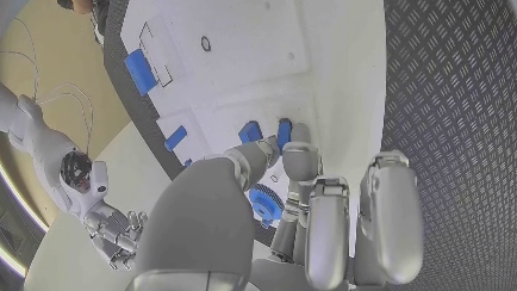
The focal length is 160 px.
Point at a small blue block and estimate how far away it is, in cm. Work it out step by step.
Pixel: (249, 131)
Endpoints: (240, 137), (260, 127)
Span in the image = √((260 - 240)² + (137 - 127)²) = 22 px
Actual span ≈ 2.1 cm
Depth = focal length × actual span / span in the image = 160 × 2.1 / 22 = 15.3 cm
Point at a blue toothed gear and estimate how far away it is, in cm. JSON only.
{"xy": [263, 199], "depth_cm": 22.7}
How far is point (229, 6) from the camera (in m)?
0.096
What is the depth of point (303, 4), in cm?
7.7
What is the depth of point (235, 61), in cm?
12.4
